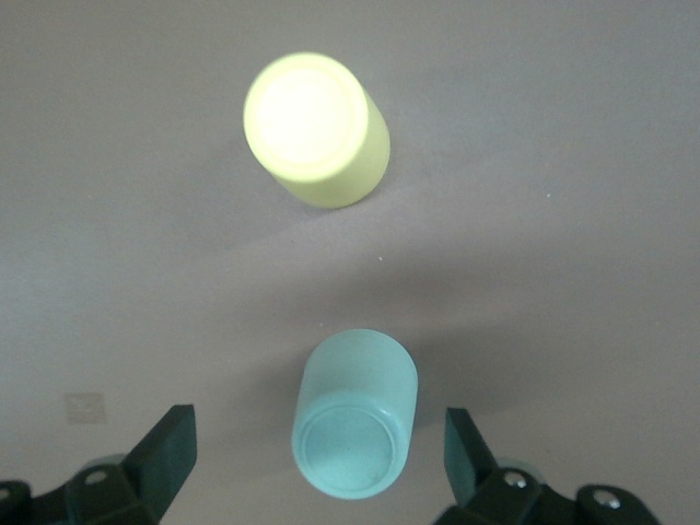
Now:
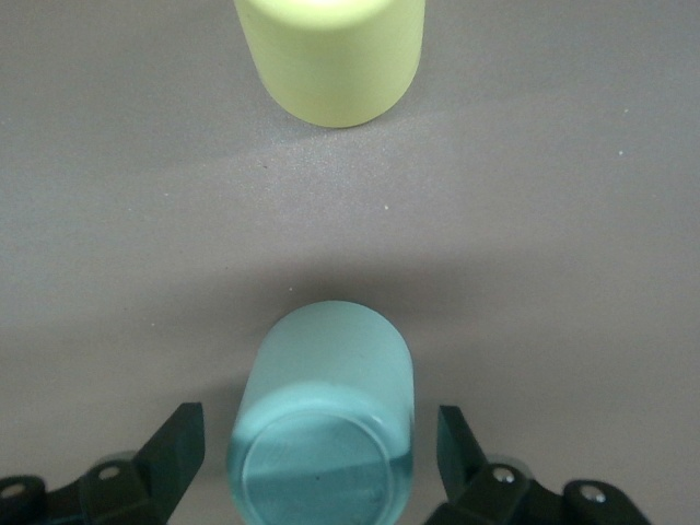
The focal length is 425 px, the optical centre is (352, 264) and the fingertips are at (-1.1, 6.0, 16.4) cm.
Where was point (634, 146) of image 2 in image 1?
[558, 188]
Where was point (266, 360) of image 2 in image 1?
[309, 376]
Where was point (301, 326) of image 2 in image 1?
[330, 351]
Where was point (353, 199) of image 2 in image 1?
[356, 255]
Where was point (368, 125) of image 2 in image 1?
[359, 202]
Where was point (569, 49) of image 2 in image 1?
[497, 128]
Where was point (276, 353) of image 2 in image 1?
[315, 372]
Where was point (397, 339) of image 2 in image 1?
[402, 353]
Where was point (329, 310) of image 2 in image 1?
[349, 336]
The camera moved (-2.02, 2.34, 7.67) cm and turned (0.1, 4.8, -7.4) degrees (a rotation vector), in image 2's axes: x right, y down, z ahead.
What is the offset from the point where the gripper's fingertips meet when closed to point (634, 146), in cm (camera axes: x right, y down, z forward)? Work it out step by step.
Match in image 1: (558, 188)
Lens distortion: small
Without the rotation = (558, 188) rotated by (-0.1, -4.8, 7.4) degrees = (523, 215)
Shift in x = 523 - 634 = -111 px
Pixels from centre = 523 - 352 = 171 px
Depth = (focal length · move right - pixels from centre · move ahead) / shift = (425 · (-2.02) - 171 · 7.67) / (-111) = (-858.5 - 1311.57) / (-111) = -2170.07 / (-111) = 19.6 cm
Right of the camera ≈ 13.2 cm
Down from the camera ≈ -5.5 cm
From the fingertips = (right, down, depth) - fingertips = (13.2, -5.5, 19.6) - (-1.1, 6.0, 16.4) = (14.3, -11.5, 3.2) cm
Between the fingers? no
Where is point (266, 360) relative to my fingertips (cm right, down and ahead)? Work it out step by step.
Match in image 1: (309, 376)
Lens distortion: small
Without the rotation = (309, 376) rotated by (-0.1, -4.8, 7.4) degrees = (258, 369)
Shift in y = 369 - 360 = 9 px, too small to triangulate
Depth by eye ≈ 16.2 cm
Right of the camera = (x - centre x) · depth / focal length = (266 - 352) · 16.2 / 425 = -3.3 cm
Down from the camera = (y - centre y) · depth / focal length = (360 - 264) · 16.2 / 425 = 3.7 cm
From the fingertips = (right, down, depth) - fingertips = (-3.3, 3.7, 16.2) - (-1.1, 6.0, 16.4) = (-2.2, -2.3, -0.2) cm
Between the fingers? no
